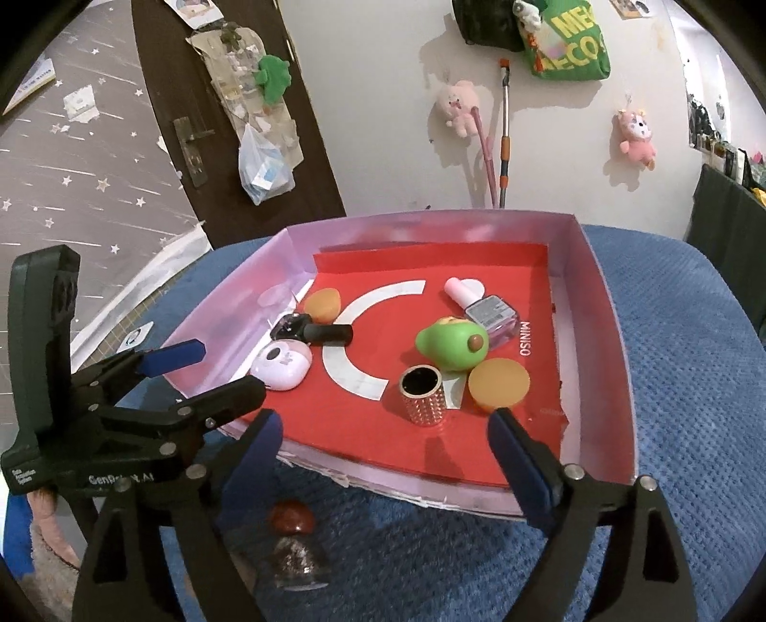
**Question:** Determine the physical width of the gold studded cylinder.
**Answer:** 2.4 centimeters.

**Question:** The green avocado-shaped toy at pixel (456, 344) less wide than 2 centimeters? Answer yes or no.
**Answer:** No.

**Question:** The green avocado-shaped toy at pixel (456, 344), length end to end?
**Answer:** 4.8 centimeters.

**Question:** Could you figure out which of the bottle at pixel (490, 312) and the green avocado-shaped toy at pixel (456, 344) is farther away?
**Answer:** The bottle.

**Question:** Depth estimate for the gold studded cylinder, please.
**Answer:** 17.5 centimeters.

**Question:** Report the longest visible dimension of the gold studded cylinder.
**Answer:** 3.7 centimeters.

